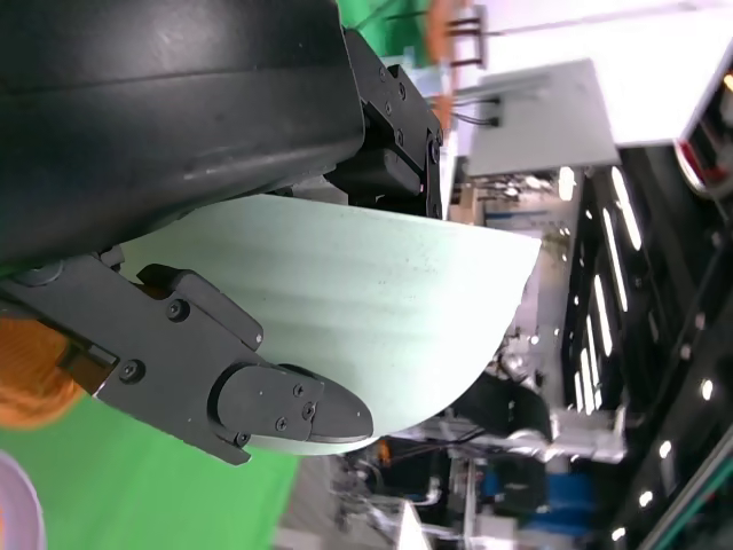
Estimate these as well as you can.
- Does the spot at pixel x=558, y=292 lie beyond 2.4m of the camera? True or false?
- True
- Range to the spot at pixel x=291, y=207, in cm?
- 11.7cm
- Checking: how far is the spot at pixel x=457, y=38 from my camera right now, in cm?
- 94.6cm
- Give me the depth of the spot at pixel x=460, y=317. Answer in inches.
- 5.0in
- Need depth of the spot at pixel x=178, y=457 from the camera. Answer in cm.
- 44.3cm
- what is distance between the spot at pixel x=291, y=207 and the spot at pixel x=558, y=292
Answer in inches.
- 239.0in
